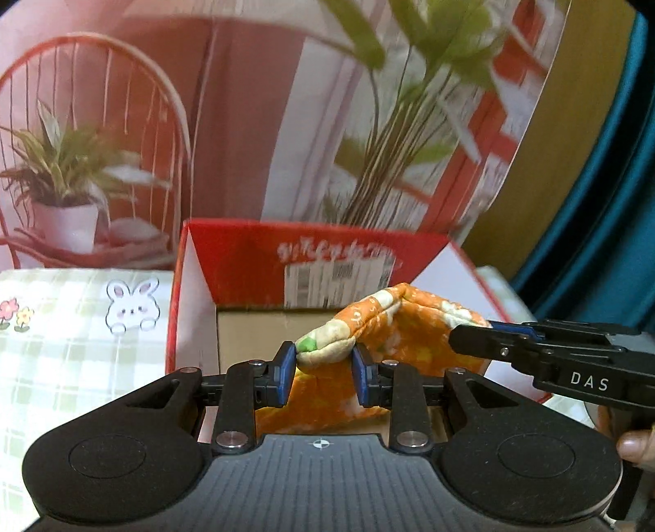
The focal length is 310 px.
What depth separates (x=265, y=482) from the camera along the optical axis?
4.6cm

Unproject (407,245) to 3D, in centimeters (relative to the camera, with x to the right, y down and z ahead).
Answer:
(9.4, -3.2, 32.6)

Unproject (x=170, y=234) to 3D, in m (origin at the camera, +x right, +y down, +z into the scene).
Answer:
(-0.226, -0.060, 0.415)

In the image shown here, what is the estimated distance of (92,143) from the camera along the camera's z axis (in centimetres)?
27.4

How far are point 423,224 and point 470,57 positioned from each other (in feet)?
0.963

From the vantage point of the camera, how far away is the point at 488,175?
0.431m

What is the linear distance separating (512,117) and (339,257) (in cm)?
36.8

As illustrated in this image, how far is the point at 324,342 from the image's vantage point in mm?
144

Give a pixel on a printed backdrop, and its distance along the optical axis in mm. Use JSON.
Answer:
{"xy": [245, 122], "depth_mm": 329}

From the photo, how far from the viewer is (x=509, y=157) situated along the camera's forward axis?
40.5 centimetres

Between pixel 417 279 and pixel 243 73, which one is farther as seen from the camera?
pixel 417 279

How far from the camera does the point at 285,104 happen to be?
1.066 ft

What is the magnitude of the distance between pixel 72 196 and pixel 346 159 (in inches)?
15.73

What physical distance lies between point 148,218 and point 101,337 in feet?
0.622

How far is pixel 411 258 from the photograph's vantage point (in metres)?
0.342

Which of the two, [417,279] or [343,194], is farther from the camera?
[343,194]

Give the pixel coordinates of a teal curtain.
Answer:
[622,184]

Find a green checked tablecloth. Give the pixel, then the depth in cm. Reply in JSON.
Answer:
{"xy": [61, 327], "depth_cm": 24.8}

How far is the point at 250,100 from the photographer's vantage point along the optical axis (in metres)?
0.307

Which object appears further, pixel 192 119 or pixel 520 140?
pixel 520 140
